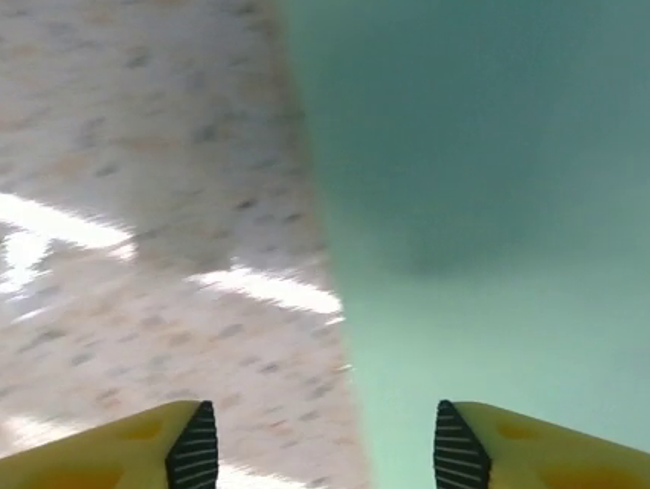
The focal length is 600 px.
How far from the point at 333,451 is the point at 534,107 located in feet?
0.29

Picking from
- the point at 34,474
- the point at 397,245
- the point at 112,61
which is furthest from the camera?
the point at 397,245

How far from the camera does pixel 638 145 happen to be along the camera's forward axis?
0.12 m

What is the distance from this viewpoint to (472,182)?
0.383 feet

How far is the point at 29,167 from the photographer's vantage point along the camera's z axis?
10.6cm

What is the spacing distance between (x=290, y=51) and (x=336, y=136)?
0.058 ft

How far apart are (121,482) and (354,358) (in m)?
0.07

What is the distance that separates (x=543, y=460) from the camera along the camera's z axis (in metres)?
0.07

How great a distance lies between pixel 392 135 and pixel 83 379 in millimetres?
82

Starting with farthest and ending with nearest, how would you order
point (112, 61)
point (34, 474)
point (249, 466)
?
point (249, 466)
point (112, 61)
point (34, 474)

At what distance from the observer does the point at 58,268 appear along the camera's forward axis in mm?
115

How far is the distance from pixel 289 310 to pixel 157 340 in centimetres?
2.8

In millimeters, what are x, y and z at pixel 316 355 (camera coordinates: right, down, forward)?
(-2, 24, 131)

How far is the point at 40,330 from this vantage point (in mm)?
121

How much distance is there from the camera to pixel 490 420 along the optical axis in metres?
0.08

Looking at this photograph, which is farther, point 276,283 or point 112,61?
point 276,283

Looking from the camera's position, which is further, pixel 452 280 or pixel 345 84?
pixel 452 280

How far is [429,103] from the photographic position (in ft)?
0.36

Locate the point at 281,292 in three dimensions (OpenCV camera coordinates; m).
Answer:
(-0.009, 0.010, 0.123)

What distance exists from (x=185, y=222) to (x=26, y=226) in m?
0.03

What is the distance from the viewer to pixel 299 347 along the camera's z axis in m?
0.13

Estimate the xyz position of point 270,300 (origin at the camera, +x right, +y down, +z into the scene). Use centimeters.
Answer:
(-1.1, 1.1, 12.3)
